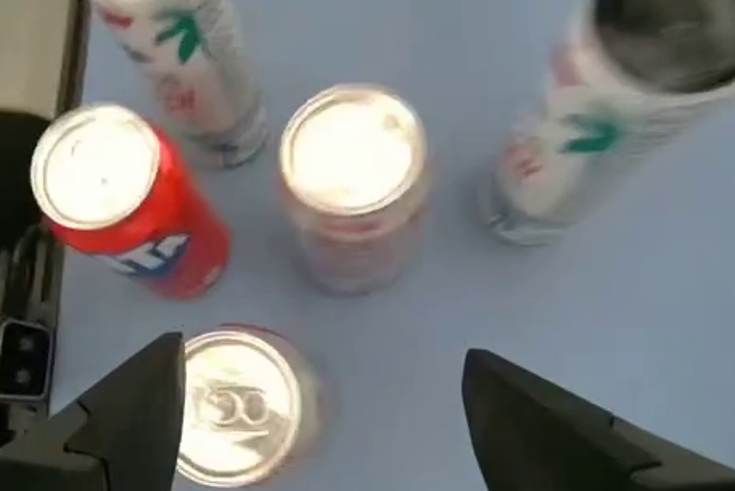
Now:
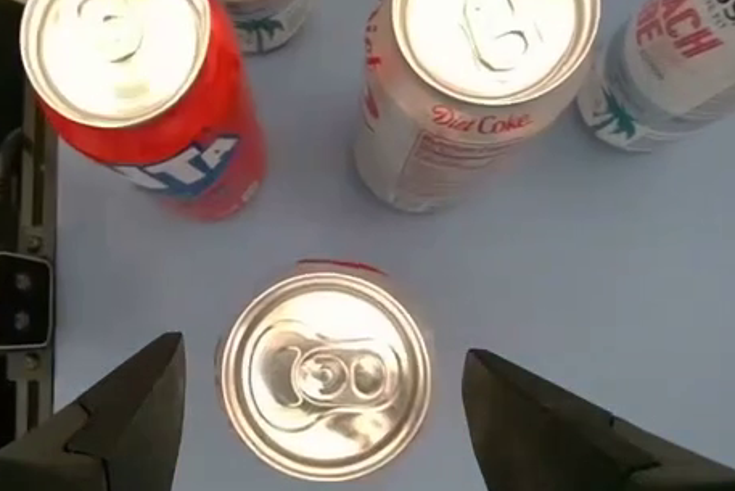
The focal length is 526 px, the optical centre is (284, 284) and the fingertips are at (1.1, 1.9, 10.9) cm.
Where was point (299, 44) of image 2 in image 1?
[260, 158]
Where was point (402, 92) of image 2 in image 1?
[293, 205]
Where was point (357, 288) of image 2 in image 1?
[251, 343]
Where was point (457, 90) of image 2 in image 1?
[325, 204]
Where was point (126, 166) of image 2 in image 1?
[101, 256]
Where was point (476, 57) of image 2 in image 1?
[338, 181]
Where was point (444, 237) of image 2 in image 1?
[371, 313]
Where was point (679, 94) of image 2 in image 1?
[532, 203]
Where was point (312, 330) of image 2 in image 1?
[216, 373]
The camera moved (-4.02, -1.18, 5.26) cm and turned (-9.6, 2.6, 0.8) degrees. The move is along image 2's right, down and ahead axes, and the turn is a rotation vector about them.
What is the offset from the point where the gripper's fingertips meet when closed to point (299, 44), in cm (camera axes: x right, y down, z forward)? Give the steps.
Same point in image 1: (260, 158)
Lens distortion: small
Without the rotation = (260, 158) rotated by (9.6, -2.6, -0.8) degrees = (231, 60)
Parallax in x = 231 - 299 = -68 px
Pixels from centre = 231 - 284 = -53 px
Depth = (focal length × move right - pixels from centre × move ahead) / parallax = (526 × (-4.02) - (-53) × 5.26) / (-68) = (-2114.52 - (-278.78)) / (-68) = -1835.74 / (-68) = 27.0 cm
Right of the camera = (x - centre x) × depth / focal length = (299 - 284) × 27.0 / 526 = 0.8 cm
Down from the camera = (y - centre y) × depth / focal length = (44 - 284) × 27.0 / 526 = -12.3 cm
Offset = (right, down, depth) - fingertips = (0.8, -12.3, 27.0) - (1.1, 1.9, 10.9) = (-0.3, -14.2, 16.1) cm
If I closed now, would that point be between the fingertips? no
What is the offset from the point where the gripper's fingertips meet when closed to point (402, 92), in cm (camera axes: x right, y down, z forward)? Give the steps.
Same point in image 1: (293, 205)
Lens distortion: small
Without the rotation = (293, 205) rotated by (9.6, -2.6, -0.8) degrees = (267, 112)
Parallax in x = 267 - 402 = -135 px
Pixels from centre = 267 - 284 = -17 px
Depth = (focal length × move right - pixels from centre × move ahead) / parallax = (526 × (-4.02) - (-17) × 5.26) / (-135) = (-2114.52 - (-89.42)) / (-135) = -2025.1 / (-135) = 15.0 cm
Right of the camera = (x - centre x) × depth / focal length = (402 - 284) × 15.0 / 526 = 3.4 cm
Down from the camera = (y - centre y) × depth / focal length = (92 - 284) × 15.0 / 526 = -5.5 cm
Offset = (right, down, depth) - fingertips = (3.4, -5.5, 15.0) - (1.1, 1.9, 10.9) = (2.3, -7.4, 4.1) cm
If I closed now, would that point be between the fingertips? no
